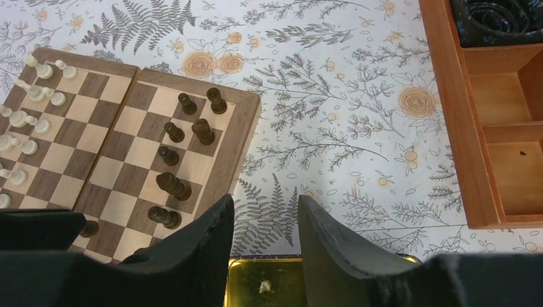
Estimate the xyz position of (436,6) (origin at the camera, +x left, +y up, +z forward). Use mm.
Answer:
(-185, 165, 356)

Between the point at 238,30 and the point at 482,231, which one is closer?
the point at 482,231

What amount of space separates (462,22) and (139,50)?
37.4cm

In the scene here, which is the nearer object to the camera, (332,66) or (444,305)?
(444,305)

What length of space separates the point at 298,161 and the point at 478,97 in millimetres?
212

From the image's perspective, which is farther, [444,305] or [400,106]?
[400,106]

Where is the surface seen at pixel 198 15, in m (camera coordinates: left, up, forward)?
(0.097, 0.183, 0.420)

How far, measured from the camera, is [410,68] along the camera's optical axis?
0.371 meters

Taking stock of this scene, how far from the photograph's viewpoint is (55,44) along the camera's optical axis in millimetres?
420

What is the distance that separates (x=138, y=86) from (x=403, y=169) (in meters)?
0.306

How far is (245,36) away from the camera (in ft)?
1.321

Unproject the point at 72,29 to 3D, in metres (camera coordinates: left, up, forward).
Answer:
(0.273, 0.170, 0.427)

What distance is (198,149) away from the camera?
326 millimetres

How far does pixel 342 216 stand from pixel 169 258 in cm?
26.6

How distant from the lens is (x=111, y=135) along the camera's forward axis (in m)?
0.337

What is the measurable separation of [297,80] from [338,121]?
71 mm

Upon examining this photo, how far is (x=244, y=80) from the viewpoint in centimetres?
38.1

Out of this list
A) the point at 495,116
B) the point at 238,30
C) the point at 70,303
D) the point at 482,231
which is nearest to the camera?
the point at 70,303

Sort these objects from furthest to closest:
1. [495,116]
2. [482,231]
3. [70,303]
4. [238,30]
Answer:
[238,30]
[495,116]
[482,231]
[70,303]

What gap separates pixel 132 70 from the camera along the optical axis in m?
0.364

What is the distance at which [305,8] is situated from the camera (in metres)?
0.412

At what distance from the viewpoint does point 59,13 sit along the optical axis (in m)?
0.439

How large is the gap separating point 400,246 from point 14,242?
1.018ft
